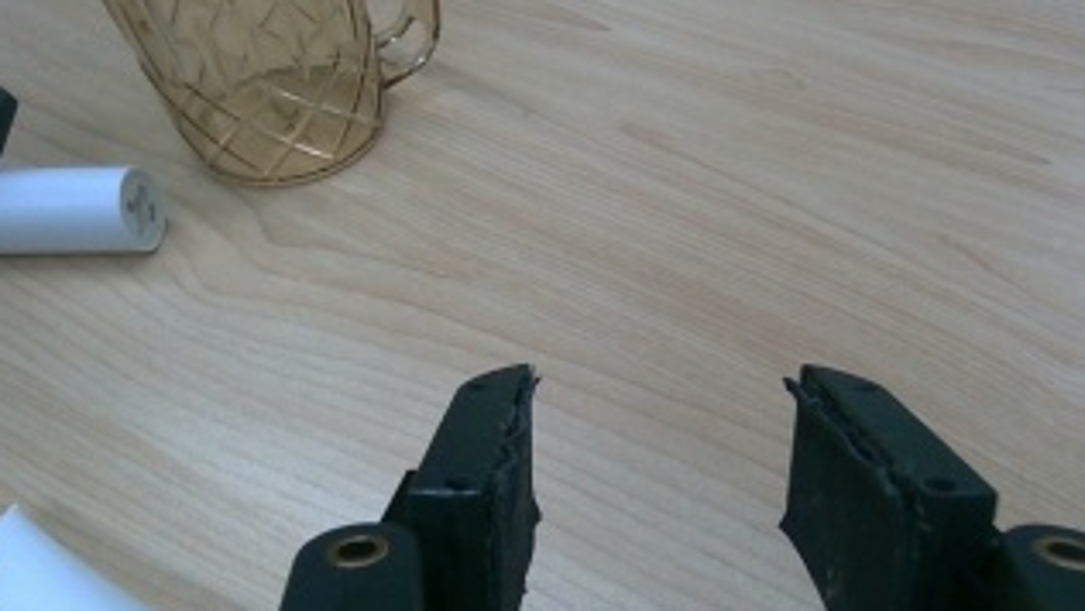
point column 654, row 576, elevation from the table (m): 0.000
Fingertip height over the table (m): 0.076
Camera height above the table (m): 0.173
